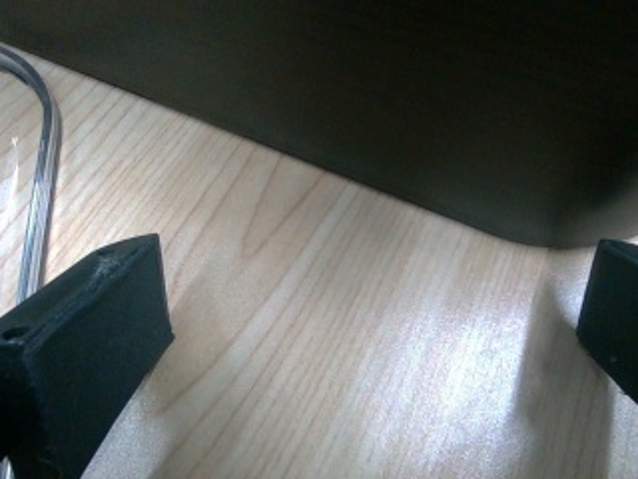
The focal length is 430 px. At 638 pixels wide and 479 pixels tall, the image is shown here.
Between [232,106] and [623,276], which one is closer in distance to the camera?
[623,276]

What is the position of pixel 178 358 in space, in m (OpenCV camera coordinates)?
(-0.030, 0.025, 0.094)

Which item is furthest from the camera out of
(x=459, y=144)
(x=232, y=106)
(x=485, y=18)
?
(x=232, y=106)

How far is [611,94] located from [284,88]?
0.196ft

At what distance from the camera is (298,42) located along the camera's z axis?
0.08 metres

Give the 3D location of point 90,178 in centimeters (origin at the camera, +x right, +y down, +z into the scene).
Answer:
(-5.9, -1.6, 11.4)

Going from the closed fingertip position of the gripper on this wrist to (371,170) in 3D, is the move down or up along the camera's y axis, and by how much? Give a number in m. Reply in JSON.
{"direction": "up", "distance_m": 0.024}

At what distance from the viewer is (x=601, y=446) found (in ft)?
0.28

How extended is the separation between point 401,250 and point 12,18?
12.2 centimetres

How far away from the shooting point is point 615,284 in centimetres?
7.4

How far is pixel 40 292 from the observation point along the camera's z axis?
0.211ft

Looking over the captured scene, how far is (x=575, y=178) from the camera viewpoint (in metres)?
0.08

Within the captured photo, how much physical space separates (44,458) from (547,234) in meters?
0.10

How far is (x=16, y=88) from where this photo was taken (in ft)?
0.42

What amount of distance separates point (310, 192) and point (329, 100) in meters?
0.03

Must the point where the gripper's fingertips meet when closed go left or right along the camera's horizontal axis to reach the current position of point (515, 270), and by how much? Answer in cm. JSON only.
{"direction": "right", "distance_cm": 3.3}

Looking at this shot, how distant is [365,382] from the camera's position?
90mm

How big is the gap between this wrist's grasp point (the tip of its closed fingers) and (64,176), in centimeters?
8.3

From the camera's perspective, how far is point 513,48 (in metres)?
0.06

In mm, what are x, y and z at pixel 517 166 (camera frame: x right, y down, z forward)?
(38, -14, 81)

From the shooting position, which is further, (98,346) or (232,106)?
(232,106)

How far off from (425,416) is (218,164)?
78mm

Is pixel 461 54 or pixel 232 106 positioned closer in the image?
pixel 461 54

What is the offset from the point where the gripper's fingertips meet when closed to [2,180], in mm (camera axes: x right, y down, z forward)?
(-95, -23, 1)

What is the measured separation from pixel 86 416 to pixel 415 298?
67 mm

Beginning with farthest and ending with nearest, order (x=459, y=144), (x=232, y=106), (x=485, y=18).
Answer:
(x=232, y=106), (x=459, y=144), (x=485, y=18)

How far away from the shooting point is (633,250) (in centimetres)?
7.3
